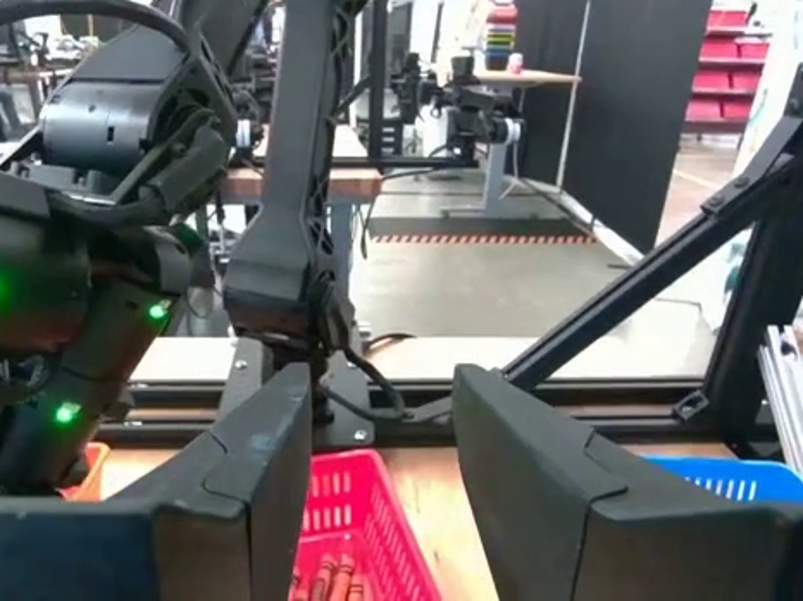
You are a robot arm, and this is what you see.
[INFO] gripper approach offset of the red basket at <355, 520> (mm): 204
[INFO] the red basket at <355, 520> vertical alignment error from the gripper axis, hand camera (mm): down: 215
